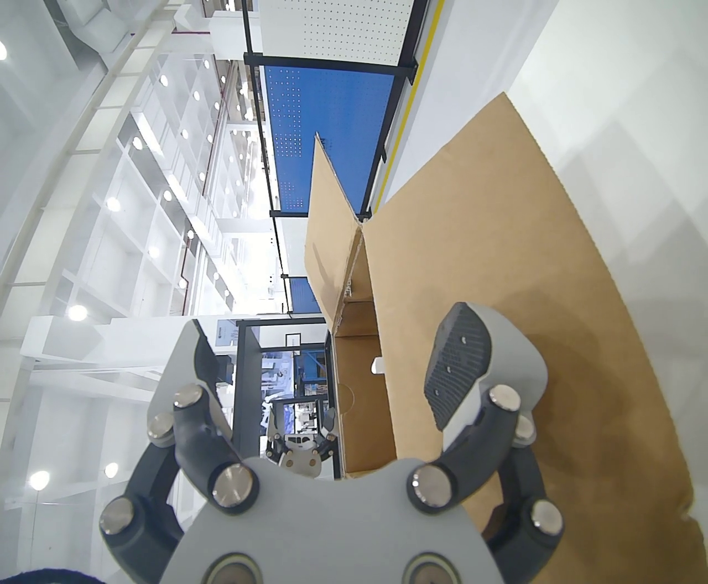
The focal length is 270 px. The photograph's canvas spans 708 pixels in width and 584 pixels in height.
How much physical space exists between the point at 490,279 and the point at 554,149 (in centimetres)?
19.1

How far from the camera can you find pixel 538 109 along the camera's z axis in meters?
0.22

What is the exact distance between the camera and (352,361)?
466mm

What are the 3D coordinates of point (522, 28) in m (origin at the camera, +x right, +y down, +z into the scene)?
(0.698, -1.047, 0.917)

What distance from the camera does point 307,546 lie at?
49mm

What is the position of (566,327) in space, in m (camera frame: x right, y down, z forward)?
(0.079, 0.012, 0.092)

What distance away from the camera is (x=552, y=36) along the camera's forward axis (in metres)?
0.19

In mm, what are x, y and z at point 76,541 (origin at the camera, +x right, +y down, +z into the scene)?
(-3286, 3013, 2909)

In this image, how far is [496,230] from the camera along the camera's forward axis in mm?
113

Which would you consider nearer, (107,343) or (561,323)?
(561,323)

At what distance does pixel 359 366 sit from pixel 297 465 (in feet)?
0.59

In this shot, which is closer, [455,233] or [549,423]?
[549,423]

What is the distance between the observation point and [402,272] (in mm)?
177

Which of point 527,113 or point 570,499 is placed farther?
point 527,113

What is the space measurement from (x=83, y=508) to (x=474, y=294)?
530.4 centimetres

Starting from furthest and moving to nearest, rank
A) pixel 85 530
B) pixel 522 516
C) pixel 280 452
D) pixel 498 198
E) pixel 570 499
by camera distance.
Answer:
pixel 85 530 > pixel 280 452 > pixel 498 198 > pixel 570 499 > pixel 522 516

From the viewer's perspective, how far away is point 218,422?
75 mm

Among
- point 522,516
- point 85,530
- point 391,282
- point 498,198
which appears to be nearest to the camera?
point 522,516

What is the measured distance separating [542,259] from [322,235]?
0.29m

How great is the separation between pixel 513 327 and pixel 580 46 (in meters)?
0.25

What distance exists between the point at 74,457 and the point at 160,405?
17.099 ft

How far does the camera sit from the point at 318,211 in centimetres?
34.3

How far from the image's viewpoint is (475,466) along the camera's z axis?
0.06 meters
